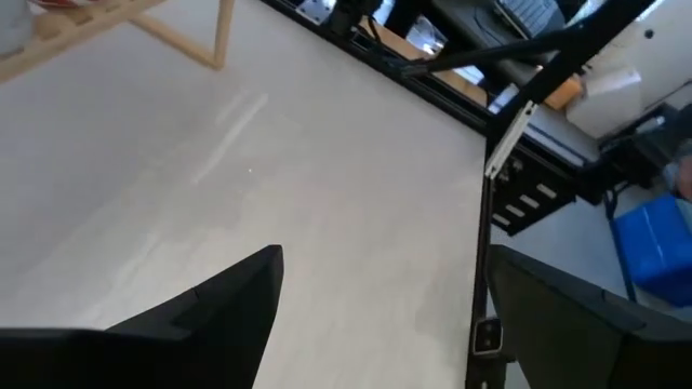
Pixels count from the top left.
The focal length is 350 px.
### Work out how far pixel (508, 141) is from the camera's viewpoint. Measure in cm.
The camera is 63.6 centimetres from pixel (508, 141).

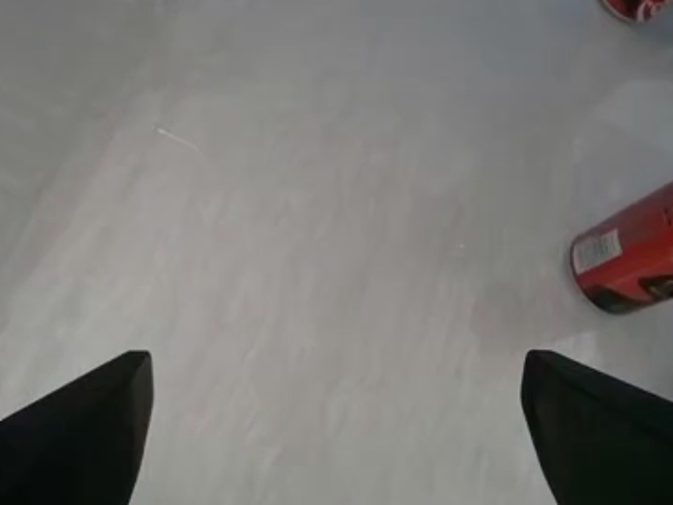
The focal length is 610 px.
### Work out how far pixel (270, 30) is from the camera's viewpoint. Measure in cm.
The camera is 43.2 centimetres from pixel (270, 30).

